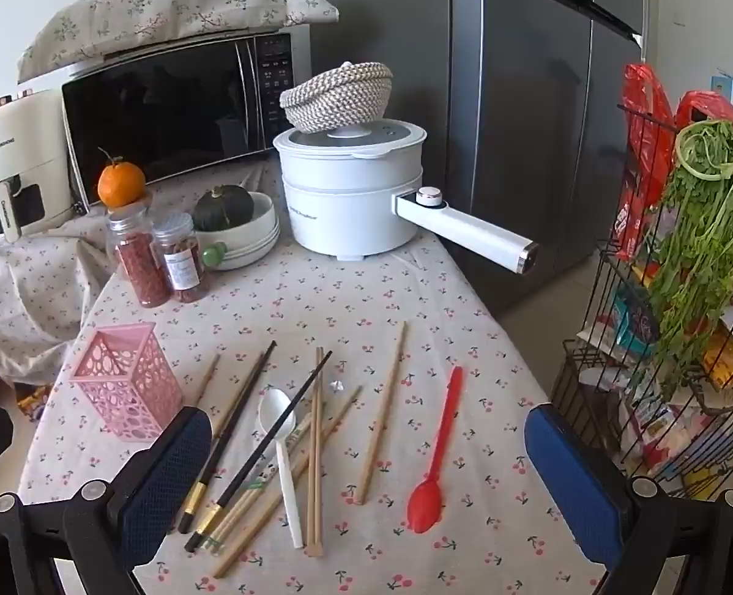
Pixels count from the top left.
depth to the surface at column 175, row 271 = 47.2 cm
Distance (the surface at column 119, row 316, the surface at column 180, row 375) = 18.6 cm
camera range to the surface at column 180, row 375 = 39.7 cm
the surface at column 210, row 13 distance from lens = 47.7 cm
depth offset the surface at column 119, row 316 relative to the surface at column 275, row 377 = 8.1 cm
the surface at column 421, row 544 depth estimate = 24.3 cm
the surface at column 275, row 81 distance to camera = 62.7 cm
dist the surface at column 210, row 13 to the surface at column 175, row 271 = 45.9 cm
